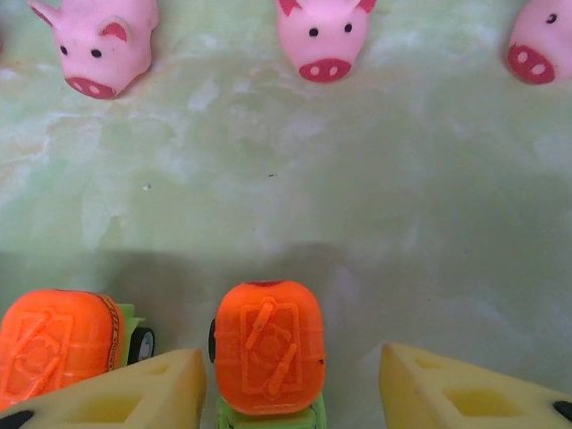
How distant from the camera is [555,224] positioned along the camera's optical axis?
0.13m

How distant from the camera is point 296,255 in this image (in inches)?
5.02

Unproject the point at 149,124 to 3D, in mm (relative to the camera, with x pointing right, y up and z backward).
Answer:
(-49, 32, -142)

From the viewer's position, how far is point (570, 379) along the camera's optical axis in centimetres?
11.5

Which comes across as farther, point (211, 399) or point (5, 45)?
point (5, 45)

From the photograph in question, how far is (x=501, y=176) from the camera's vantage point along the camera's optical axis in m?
0.13

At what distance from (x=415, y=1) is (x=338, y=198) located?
8.7 cm

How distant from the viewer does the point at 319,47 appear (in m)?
0.13

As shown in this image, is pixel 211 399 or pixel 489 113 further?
pixel 489 113

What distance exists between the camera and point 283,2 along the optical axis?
12.3 centimetres

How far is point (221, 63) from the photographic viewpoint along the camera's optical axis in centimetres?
14.7

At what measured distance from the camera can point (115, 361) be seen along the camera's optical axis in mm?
98

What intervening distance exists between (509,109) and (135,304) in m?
0.14

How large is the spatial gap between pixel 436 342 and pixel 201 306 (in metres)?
0.07

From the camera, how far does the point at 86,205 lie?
134 millimetres

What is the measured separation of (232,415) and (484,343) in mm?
78

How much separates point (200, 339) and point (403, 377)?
66 millimetres

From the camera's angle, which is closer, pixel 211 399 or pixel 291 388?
pixel 291 388

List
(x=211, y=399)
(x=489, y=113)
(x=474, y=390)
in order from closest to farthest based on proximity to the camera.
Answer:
(x=474, y=390)
(x=211, y=399)
(x=489, y=113)

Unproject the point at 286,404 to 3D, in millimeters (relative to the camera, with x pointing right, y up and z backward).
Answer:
(0, -40, -84)

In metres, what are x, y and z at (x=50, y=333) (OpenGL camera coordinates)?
(-0.053, -0.027, -0.088)

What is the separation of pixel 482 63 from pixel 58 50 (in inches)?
5.84

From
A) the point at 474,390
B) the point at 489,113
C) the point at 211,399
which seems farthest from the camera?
the point at 489,113
